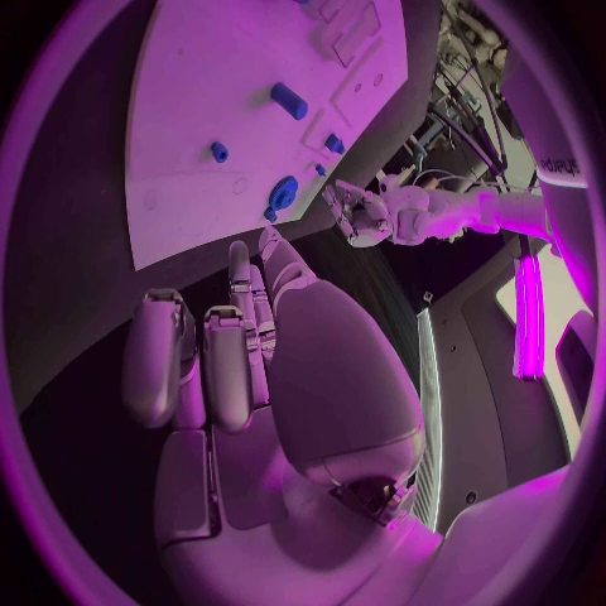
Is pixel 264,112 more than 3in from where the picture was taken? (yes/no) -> Yes
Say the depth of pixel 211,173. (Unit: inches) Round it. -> 6
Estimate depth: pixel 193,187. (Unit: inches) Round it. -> 6
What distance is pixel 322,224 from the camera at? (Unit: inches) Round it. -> 27
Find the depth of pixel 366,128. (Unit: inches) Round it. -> 11
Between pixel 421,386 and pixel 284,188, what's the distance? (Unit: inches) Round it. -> 98
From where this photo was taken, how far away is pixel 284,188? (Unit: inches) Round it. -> 10
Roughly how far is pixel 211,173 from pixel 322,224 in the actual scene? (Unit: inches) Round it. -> 23
